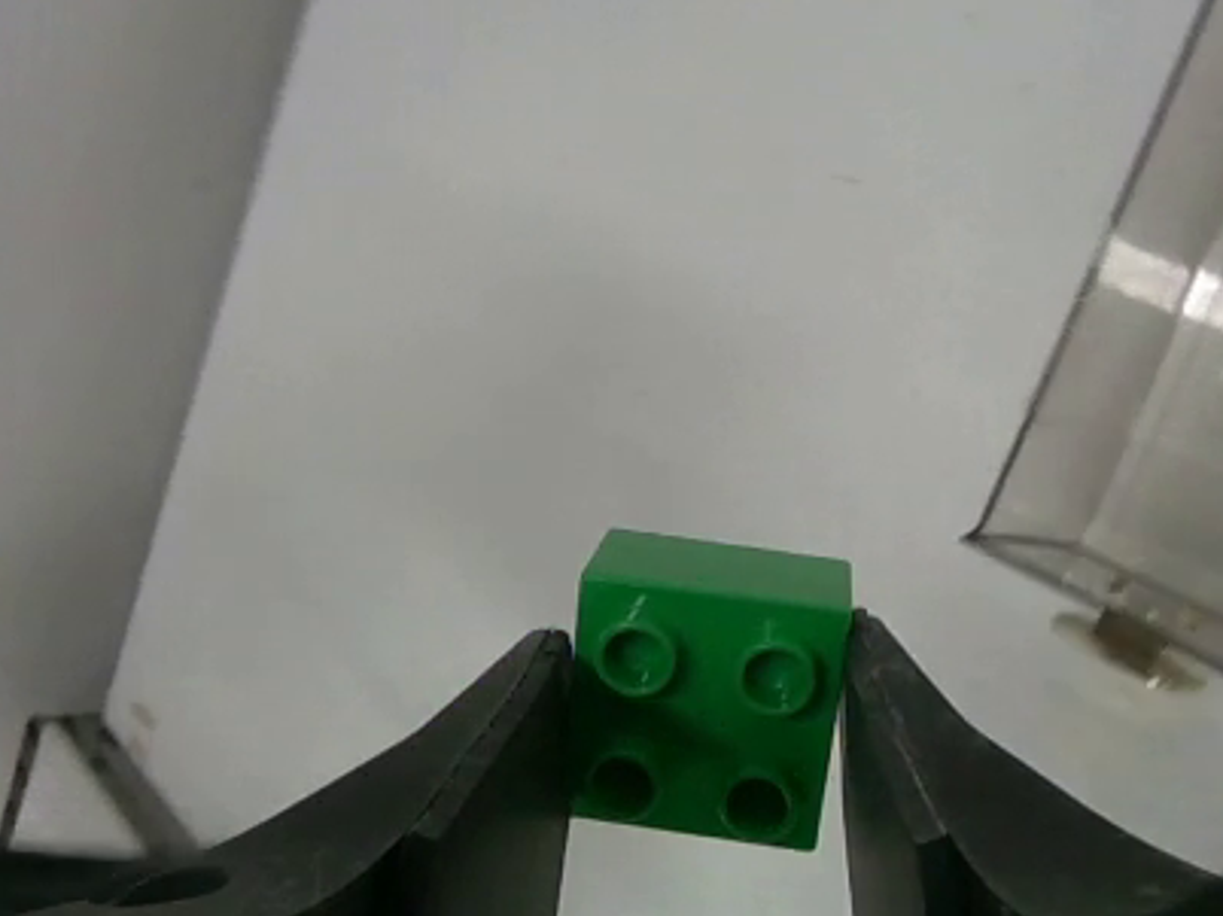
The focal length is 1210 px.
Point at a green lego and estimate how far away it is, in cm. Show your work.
Location: (707, 643)
Endpoints: (683, 832), (724, 546)
Apparent span = √((724 - 683)² + (832 - 546)²) = 289 px
Real span ≈ 3.3 cm
Distance from the camera = focal length · real span / apparent span = 1210 · 3.3 / 289 = 13.8 cm
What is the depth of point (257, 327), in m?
0.65
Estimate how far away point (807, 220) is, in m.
0.42
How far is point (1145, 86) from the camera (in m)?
0.34
